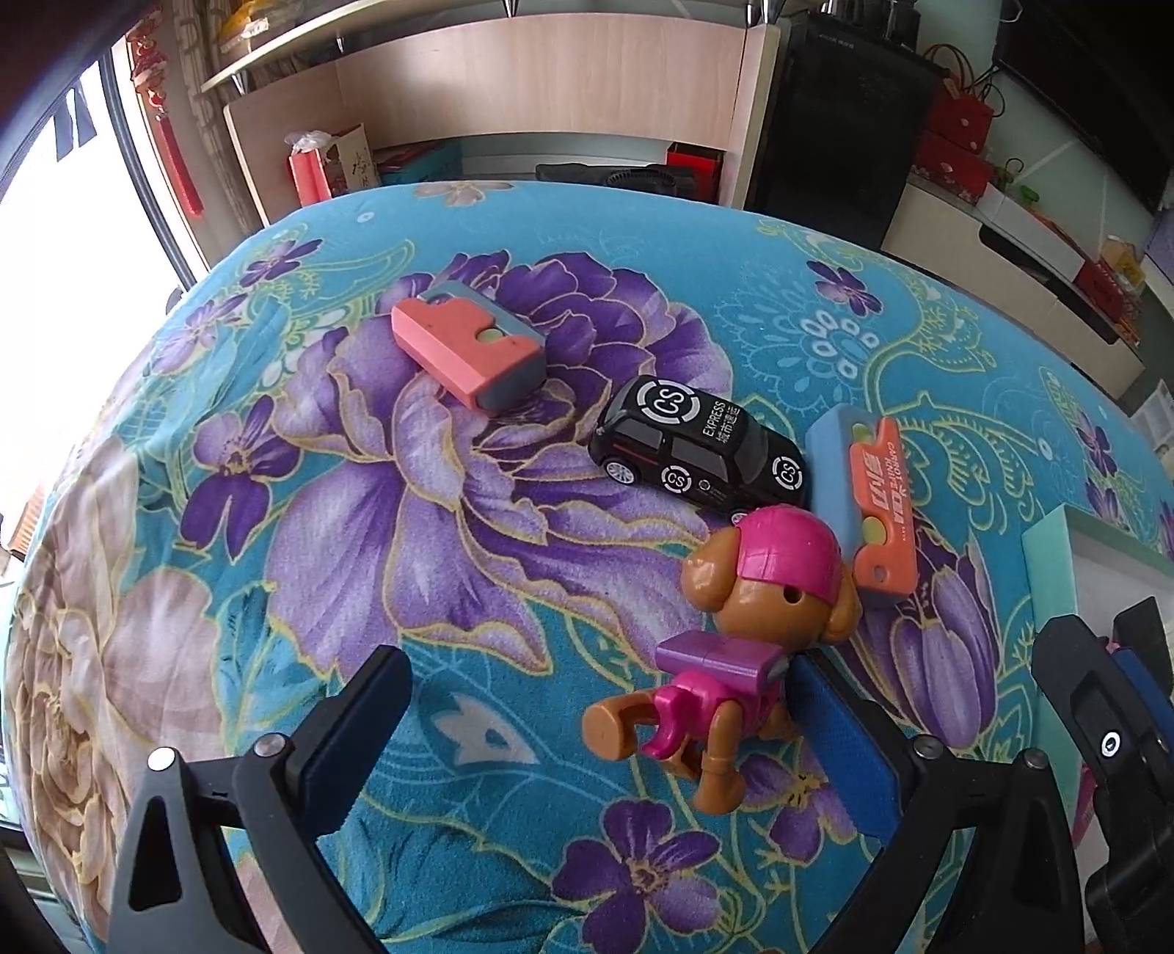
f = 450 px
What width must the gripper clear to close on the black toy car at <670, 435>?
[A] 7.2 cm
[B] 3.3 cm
[B] 3.3 cm

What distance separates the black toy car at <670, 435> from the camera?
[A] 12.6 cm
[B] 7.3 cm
[A] 12.6 cm

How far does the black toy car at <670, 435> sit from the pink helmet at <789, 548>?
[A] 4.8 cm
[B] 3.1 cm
[A] 4.8 cm

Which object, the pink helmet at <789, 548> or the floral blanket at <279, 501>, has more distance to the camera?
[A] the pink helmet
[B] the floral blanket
[B] the floral blanket

